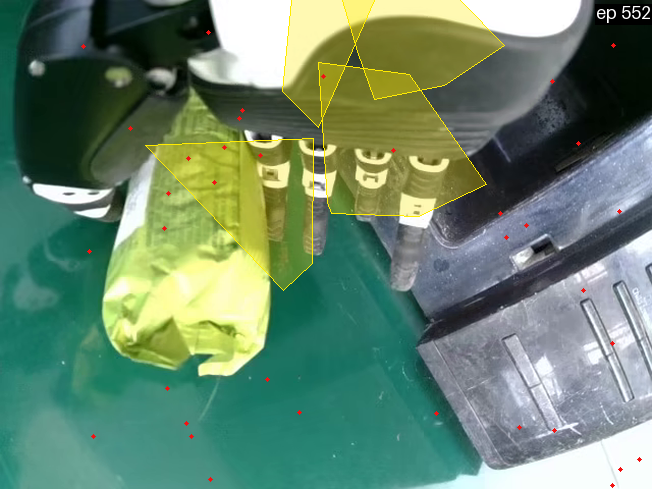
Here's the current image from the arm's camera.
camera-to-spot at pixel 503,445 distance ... 6.9 in
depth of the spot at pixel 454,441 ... 7.6 in
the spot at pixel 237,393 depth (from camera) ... 4.9 in
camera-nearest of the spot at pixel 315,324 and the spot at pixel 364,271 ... The spot at pixel 315,324
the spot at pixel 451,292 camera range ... 8.4 in
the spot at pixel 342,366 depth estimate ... 6.7 in
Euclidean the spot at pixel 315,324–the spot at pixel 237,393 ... 2.2 in
